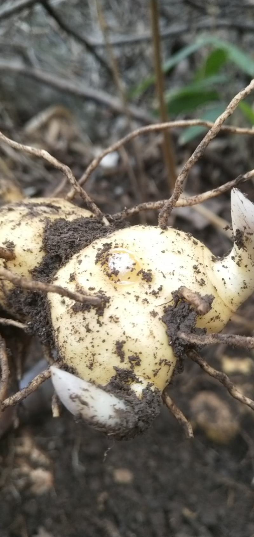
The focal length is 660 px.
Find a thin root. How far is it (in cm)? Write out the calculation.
Pixel: (178, 415)
Opposite edges: (163, 392), (193, 437)
Apparent size = sqrt((193 - 163)^2 + (437 - 392)^2) = 54 px
Actual size: about 1.5 cm
Depth = focal length * actual size / apparent size = 660 * 1.5 / 54 = 18.3 cm
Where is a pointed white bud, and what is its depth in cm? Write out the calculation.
Pixel: (92, 403)
Opposite edges: (51, 376), (130, 427)
Apparent size = sqrt((130 - 51)^2 + (427 - 376)^2) = 94 px
Actual size: about 2.4 cm
Depth = focal length * actual size / apparent size = 660 * 2.4 / 94 = 16.9 cm
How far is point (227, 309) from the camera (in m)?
0.187
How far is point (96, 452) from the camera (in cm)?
27.4
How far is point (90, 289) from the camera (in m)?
0.176
